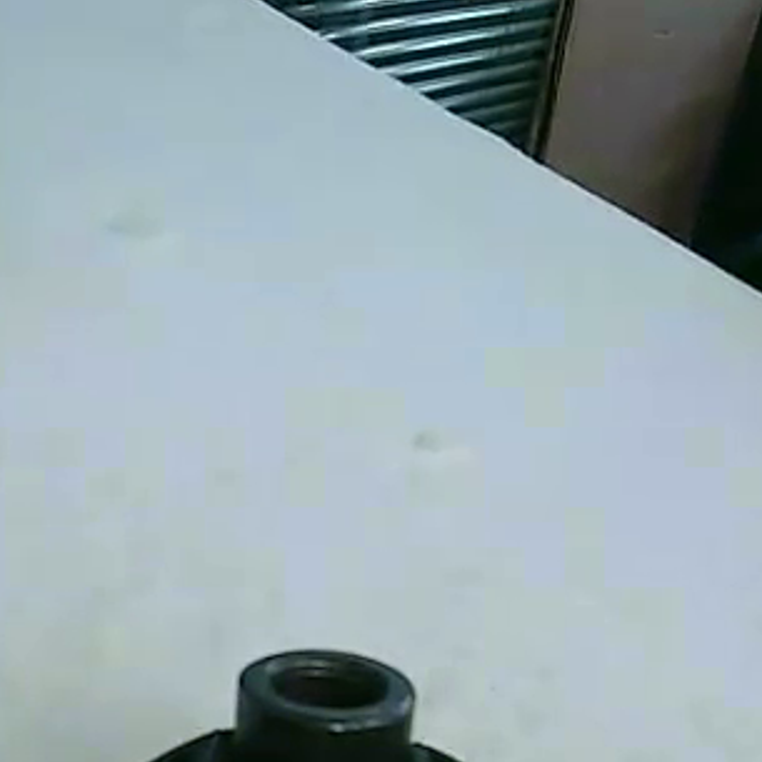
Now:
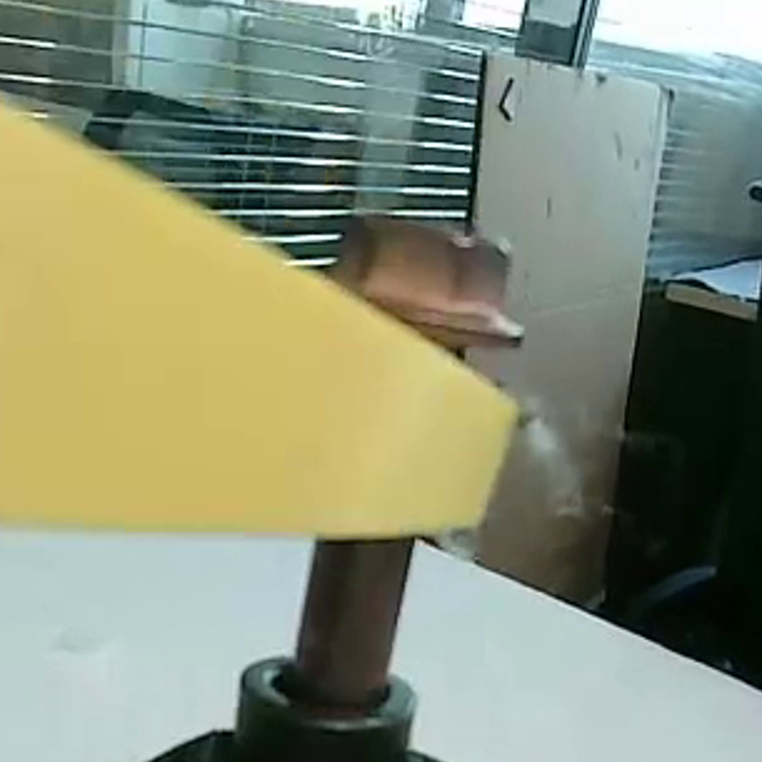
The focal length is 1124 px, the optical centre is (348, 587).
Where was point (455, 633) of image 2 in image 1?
[538, 264]
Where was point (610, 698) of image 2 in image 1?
[699, 350]
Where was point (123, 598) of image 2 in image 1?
[174, 193]
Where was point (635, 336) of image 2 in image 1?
out of view
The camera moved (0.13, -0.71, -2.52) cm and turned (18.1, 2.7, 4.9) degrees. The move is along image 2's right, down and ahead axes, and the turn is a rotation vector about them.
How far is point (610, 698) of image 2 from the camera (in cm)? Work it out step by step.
Match in image 1: (699, 350)
Lens distortion: small
Corrected for the turn = (699, 350) rotated by (-18.1, -2.7, -4.9) degrees = (629, 683)
Parallax in x = 629 − 610 = 19 px
Pixels from centre = 629 − 348 = 281 px
Depth = (focal length × move right − pixels from centre × move ahead) ÷ parallax = (1124 × 0.13 − 281 × (-2.52)) ÷ 19 = (146.12 − (-708.12)) ÷ 19 = 854.24 ÷ 19 = 45.0 cm
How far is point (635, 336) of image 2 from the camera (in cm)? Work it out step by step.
Match in image 1: out of view, so can't triangulate
Depth ≈ 143.7 cm
